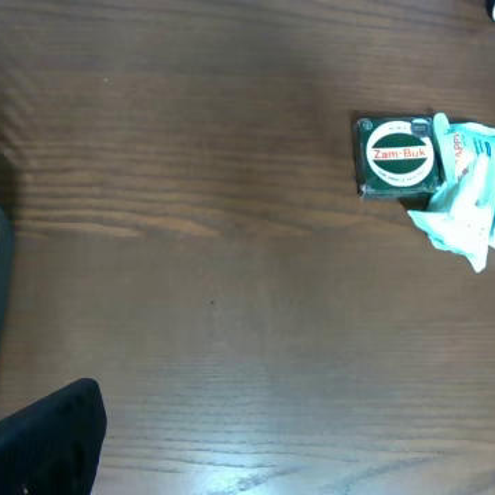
A grasp on the dark green Zam-Buk tin requires a jaw opening of about 63 millimetres.
